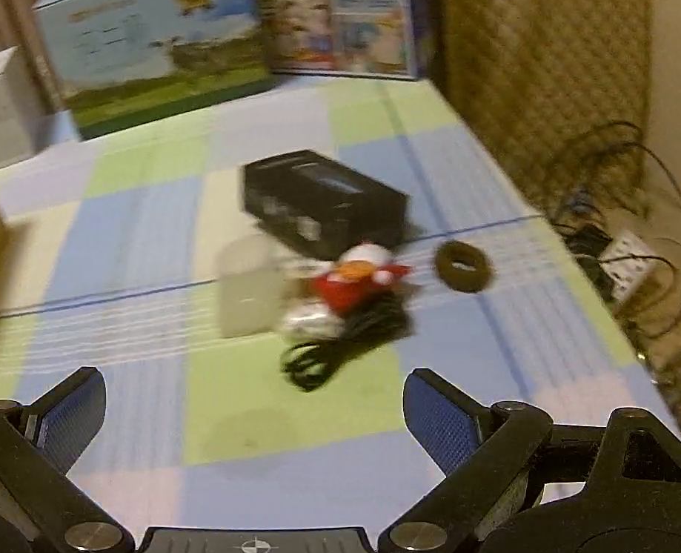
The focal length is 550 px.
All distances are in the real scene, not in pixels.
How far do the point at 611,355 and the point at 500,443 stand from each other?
32.0 centimetres

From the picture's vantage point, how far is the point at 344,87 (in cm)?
69.7

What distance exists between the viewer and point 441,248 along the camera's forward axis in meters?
0.437

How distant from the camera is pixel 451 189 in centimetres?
51.6

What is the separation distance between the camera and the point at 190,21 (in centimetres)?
62.0

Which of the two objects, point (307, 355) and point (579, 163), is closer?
point (307, 355)

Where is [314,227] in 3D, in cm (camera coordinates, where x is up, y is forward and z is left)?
(3.8, 42.3, 2.0)

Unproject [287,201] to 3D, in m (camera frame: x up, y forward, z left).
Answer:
(0.061, 0.442, 0.042)

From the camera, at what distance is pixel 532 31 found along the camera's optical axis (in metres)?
0.758

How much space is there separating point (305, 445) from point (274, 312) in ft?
0.394

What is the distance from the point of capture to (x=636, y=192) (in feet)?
3.149

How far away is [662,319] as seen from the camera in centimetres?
75.8

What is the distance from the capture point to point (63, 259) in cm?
49.8

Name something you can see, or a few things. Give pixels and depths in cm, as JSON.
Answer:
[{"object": "checked tablecloth", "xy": [138, 206], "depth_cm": 55.1}, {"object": "red toy", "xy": [357, 280], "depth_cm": 37.2}]

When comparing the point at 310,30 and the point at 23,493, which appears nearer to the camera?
the point at 23,493

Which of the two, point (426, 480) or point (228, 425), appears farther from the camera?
point (228, 425)

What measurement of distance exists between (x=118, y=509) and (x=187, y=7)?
0.569 meters

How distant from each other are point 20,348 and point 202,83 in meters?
0.426
